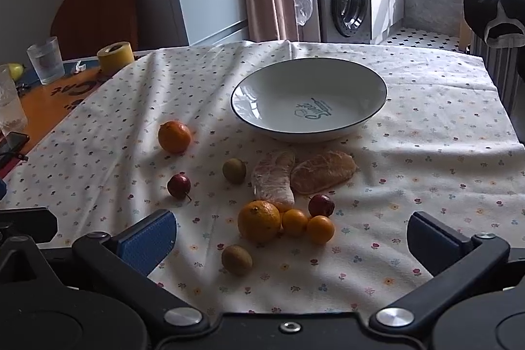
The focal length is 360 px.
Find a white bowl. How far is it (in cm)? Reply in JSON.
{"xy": [302, 100], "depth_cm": 52.2}
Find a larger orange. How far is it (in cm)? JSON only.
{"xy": [259, 222], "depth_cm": 30.9}
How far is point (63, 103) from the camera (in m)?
0.63
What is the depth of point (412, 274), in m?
0.27
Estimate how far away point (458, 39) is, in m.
2.57
